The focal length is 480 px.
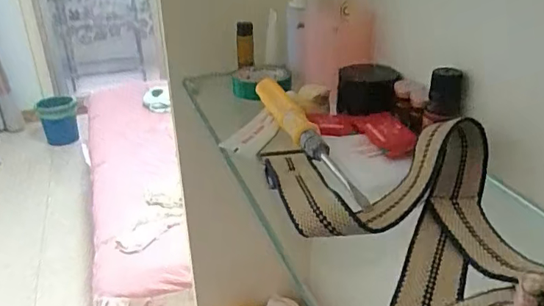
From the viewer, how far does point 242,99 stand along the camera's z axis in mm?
499

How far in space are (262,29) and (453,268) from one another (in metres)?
0.401

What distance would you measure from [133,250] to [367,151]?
1.472 metres

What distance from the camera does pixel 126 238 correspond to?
1688 mm

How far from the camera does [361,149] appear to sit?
366mm

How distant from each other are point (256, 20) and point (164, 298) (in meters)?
1.188

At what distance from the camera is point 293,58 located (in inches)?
24.13

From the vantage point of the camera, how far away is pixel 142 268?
1.671 metres

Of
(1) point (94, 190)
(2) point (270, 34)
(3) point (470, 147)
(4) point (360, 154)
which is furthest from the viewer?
(1) point (94, 190)

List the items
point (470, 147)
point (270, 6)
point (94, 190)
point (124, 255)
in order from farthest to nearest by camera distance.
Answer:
point (94, 190), point (124, 255), point (270, 6), point (470, 147)

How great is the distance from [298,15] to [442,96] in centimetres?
21.0

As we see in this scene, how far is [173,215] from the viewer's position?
182.7cm

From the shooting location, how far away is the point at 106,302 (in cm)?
149.1

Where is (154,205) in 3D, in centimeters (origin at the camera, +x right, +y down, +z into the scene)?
(-45.4, 20.3, 187.1)

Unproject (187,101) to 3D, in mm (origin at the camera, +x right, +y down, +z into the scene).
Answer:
(-93, -57, 535)

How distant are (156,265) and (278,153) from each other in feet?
4.585

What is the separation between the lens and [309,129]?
1.174 ft

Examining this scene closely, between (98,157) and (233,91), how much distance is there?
2177 mm

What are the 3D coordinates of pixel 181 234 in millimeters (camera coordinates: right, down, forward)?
(-327, 295, 1756)

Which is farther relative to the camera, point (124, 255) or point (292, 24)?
point (124, 255)

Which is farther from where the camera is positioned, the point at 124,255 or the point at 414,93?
the point at 124,255

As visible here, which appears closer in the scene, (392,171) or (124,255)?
(392,171)

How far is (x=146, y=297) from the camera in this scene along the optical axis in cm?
152.3
